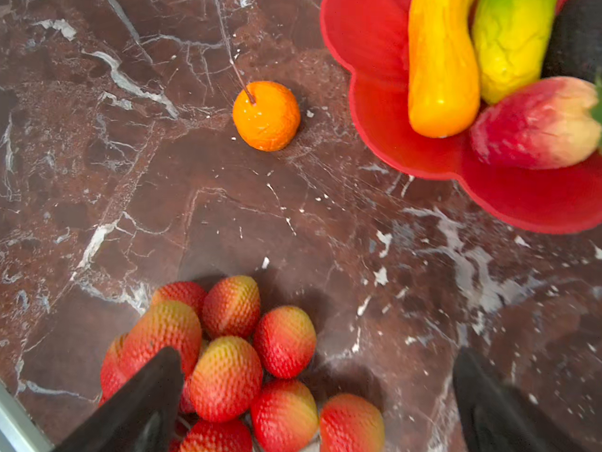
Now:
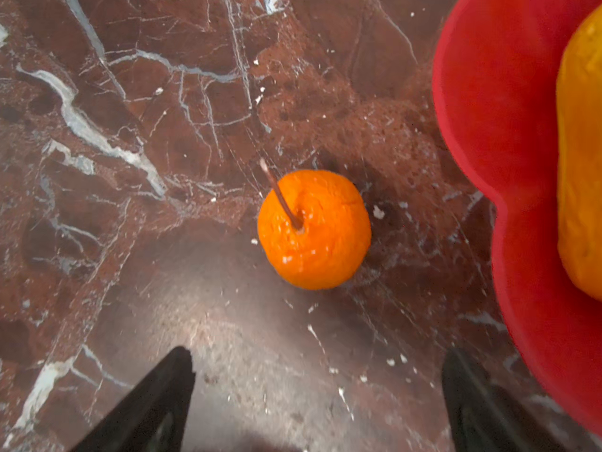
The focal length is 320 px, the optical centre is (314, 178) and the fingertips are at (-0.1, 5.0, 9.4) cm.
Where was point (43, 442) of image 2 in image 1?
[96, 274]
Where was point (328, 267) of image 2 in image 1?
[273, 128]
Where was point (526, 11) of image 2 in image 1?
out of view
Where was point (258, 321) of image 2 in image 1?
[236, 184]
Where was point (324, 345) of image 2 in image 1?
[277, 194]
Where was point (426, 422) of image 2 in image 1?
[340, 231]
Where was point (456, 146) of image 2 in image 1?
[330, 47]
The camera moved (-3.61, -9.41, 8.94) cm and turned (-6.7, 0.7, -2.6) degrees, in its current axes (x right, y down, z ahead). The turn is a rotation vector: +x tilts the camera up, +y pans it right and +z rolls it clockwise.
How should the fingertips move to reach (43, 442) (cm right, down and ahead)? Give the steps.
Same point in image 1: (96, 274)
Lens distortion: small
Corrected for the turn = (96, 274) rotated by (6.7, -0.7, 2.6) degrees = (93, 225)
Disparity in y = 225 - 442 = -217 px
Pixels from centre = 225 - 178 = 47 px
Depth = (focal length * move down - pixels from centre * move ahead) / disparity = (320 * (-9.41) - 47 * 8.94) / (-217) = (-3011.2 - 420.18) / (-217) = -3431.38 / (-217) = 15.8 cm
Right of the camera ~ -13.4 cm
Down from the camera ~ 12.3 cm
Offset = (right, down, depth) - fingertips = (-13.4, 12.3, 15.8) - (-0.1, 5.0, 9.4) = (-13.3, 7.3, 6.4) cm
Would closing now pinch that exact spot? no
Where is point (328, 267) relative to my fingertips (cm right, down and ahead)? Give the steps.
Same point in image 1: (273, 128)
Lens distortion: small
Corrected for the turn = (273, 128) rotated by (6.7, -0.7, 2.6) degrees = (271, 87)
Disparity in y = 87 - 267 = -180 px
Pixels from centre = 87 - 178 = -91 px
Depth = (focal length * move down - pixels from centre * move ahead) / disparity = (320 * (-9.41) - (-91) * 8.94) / (-180) = (-3011.2 - (-813.54)) / (-180) = -2197.66 / (-180) = 12.2 cm
Right of the camera ~ 0.5 cm
Down from the camera ~ 3.2 cm
Offset = (right, down, depth) - fingertips = (0.5, 3.2, 12.2) - (-0.1, 5.0, 9.4) = (0.6, -1.8, 2.8) cm
Would closing now pinch that exact spot? no
